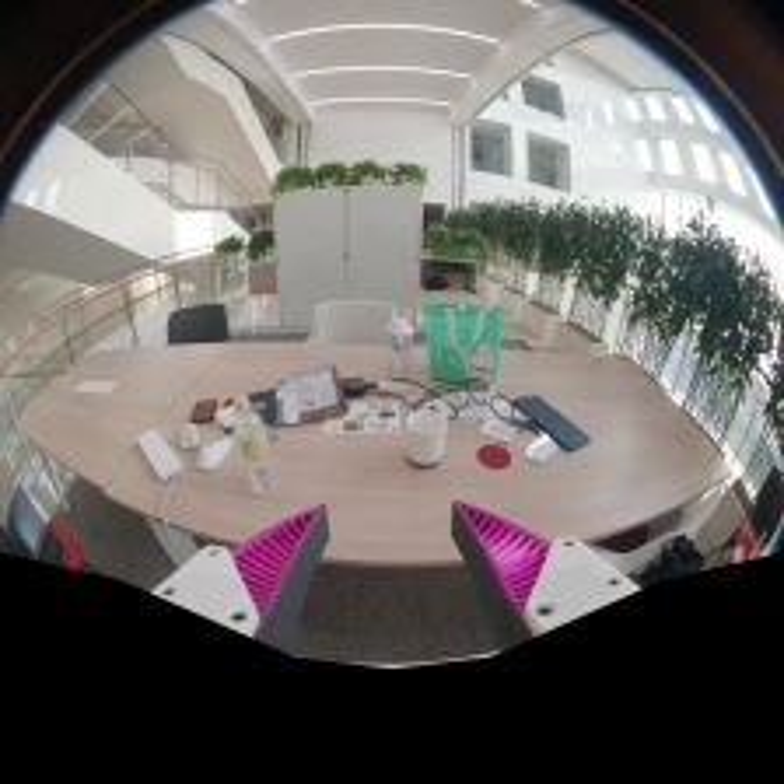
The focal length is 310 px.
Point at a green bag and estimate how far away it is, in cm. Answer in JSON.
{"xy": [463, 341], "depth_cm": 97.5}
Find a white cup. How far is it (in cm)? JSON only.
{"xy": [425, 432], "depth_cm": 64.1}
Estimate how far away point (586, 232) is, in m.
2.558
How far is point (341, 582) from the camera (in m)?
1.112
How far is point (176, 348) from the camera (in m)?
1.318
